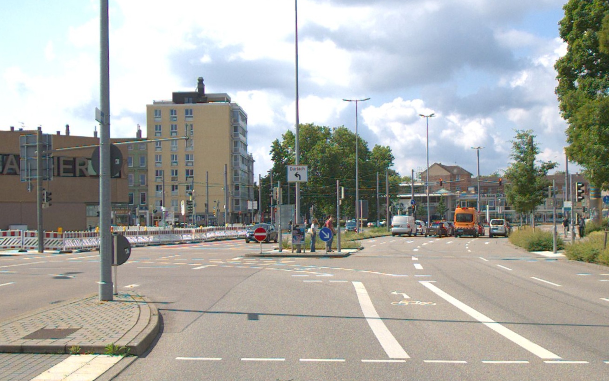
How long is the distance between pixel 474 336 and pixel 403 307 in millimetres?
3637

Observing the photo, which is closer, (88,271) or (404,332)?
(404,332)

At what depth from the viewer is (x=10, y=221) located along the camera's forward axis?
52.2 m

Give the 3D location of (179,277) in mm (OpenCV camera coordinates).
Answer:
(-3403, 2270, 20414)

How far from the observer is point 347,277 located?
2105 cm

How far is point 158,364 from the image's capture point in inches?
324

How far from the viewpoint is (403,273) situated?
23048 mm

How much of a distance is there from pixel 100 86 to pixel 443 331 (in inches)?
285

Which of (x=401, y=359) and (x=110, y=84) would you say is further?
(x=110, y=84)

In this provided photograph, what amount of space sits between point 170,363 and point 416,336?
12.4ft

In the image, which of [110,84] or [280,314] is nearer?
[280,314]

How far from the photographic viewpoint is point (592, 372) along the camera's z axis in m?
7.81

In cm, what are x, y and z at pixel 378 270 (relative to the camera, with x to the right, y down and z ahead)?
(240, 247, 2422)

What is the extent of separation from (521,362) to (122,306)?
6930 mm

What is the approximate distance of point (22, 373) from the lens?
758 cm

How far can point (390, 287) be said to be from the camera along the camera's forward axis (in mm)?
18159

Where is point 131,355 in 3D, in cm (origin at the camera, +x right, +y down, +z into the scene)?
(-197, 179, 851)

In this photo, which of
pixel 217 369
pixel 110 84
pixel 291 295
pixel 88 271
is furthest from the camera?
pixel 88 271

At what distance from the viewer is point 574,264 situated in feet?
90.4

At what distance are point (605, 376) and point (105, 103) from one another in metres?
9.56

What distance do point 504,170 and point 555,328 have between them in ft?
116

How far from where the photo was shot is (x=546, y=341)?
32.8 ft

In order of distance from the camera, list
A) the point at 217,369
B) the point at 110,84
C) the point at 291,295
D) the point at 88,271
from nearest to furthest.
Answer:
the point at 217,369 → the point at 110,84 → the point at 291,295 → the point at 88,271
